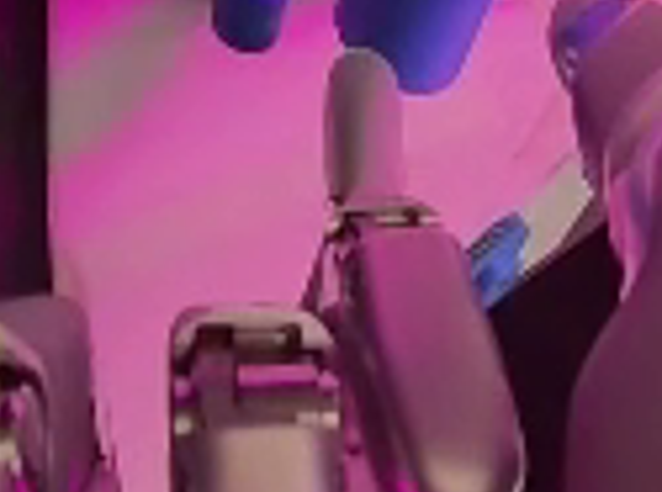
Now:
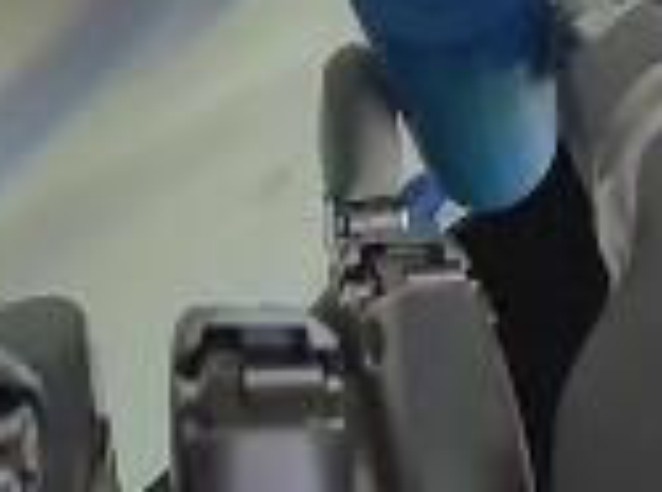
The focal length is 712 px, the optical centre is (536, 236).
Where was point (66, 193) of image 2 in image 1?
[277, 161]
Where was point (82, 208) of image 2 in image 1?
[282, 179]
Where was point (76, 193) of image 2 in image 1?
[283, 163]
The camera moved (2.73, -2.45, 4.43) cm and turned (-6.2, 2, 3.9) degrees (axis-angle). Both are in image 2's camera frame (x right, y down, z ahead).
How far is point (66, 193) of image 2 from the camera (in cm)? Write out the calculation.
Match in image 1: (277, 161)
Lens distortion: too large to triangulate
Depth: about 14.5 cm
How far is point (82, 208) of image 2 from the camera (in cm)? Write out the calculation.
Match in image 1: (282, 179)
Lens distortion: too large to triangulate
Depth: about 15.4 cm
